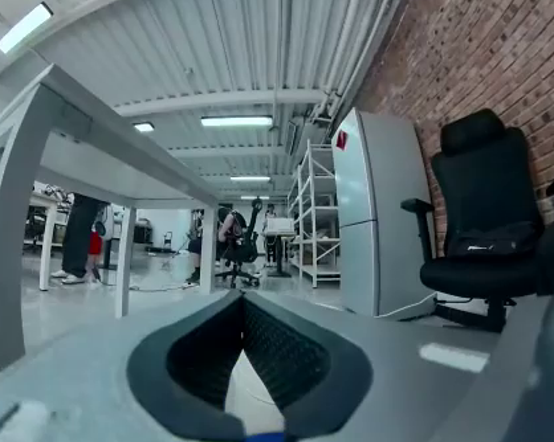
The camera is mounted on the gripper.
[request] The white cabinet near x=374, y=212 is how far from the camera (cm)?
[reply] 124.4 centimeters
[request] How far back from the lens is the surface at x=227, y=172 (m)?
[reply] 4.701 meters
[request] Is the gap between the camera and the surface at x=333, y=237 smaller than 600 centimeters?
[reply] yep
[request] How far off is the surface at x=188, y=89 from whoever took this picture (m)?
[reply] 2.505 meters
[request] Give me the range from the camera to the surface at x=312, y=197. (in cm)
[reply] 253.0 centimeters
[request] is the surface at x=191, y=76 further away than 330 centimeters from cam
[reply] nope
